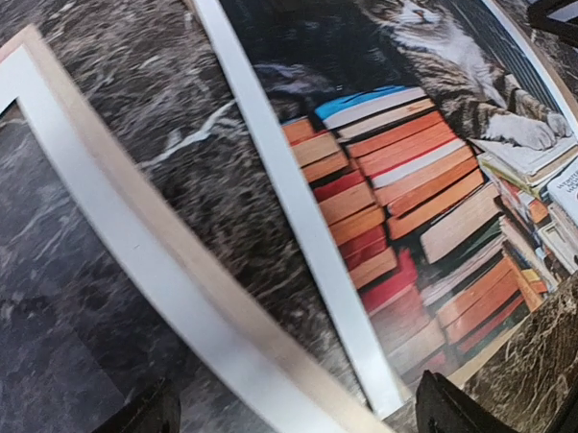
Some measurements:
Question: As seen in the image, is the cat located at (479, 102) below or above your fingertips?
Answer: Above

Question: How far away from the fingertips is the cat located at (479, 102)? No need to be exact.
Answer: Around 24 cm

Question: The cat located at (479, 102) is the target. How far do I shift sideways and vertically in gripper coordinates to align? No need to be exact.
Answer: Right by 14 cm, then up by 9 cm

